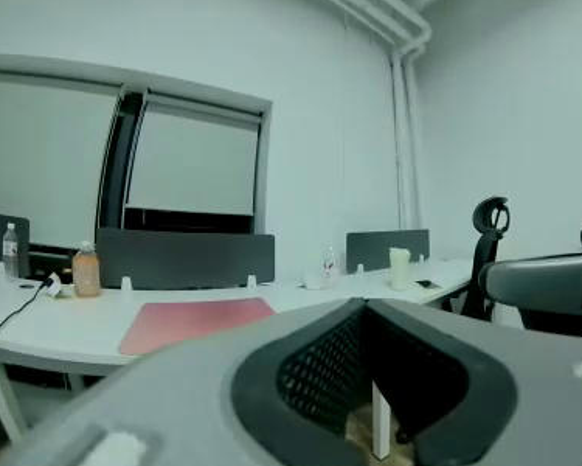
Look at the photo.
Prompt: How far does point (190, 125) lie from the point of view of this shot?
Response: 4.2 feet

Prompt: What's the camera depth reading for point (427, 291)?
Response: 2.9 feet

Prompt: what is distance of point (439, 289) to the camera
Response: 2.9 feet

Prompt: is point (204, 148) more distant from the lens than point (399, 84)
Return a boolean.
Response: false

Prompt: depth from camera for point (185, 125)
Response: 4.1 feet

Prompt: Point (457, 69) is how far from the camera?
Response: 4.3 feet

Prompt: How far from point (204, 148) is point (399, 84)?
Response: 5.5 feet

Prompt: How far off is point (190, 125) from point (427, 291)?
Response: 4.9 feet

